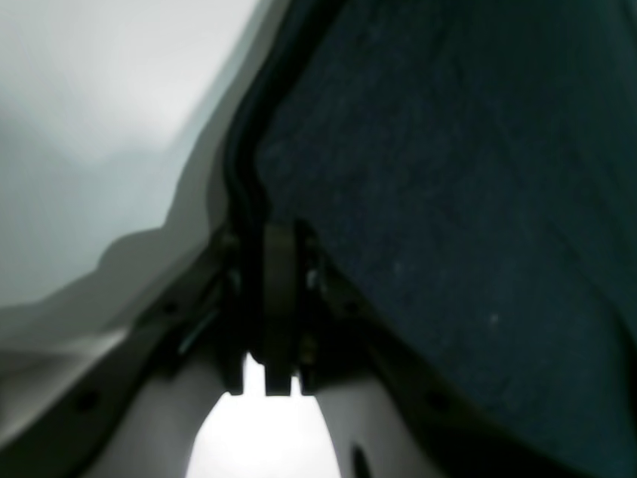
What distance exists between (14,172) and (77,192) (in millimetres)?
14

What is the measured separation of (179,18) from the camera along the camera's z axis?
10.6 cm

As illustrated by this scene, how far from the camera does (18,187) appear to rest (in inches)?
3.39

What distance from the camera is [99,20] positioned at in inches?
3.69

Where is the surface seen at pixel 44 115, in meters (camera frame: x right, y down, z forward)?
(-0.064, -0.029, 0.088)

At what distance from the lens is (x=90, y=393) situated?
0.192 feet

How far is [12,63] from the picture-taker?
3.31 inches

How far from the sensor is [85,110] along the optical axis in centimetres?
9.4

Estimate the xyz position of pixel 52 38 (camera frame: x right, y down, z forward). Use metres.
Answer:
(-0.062, -0.047, 0.088)

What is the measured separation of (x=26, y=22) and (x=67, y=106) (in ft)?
0.063

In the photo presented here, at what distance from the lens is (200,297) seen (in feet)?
0.274

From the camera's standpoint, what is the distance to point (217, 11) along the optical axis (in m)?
0.113
